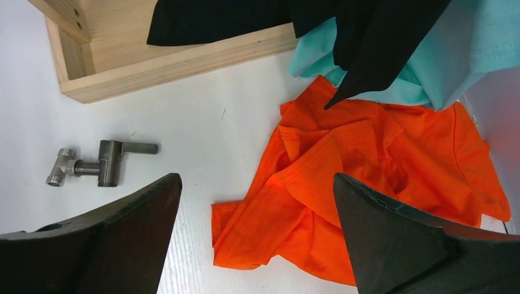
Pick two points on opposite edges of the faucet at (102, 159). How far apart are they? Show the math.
True size: about 6.3 cm
Edges: (102, 140), (102, 186)
Size in the image = 186 - 140 = 46 px
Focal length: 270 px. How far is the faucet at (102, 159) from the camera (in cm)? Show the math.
Depth = focal length * true size / size in the image = 270 * 6.3 / 46 = 37.0 cm
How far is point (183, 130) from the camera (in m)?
0.395
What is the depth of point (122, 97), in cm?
39.9
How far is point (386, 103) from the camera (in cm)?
38.1
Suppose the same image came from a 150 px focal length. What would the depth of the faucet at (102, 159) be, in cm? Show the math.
Depth = focal length * true size / size in the image = 150 * 6.3 / 46 = 20.5 cm
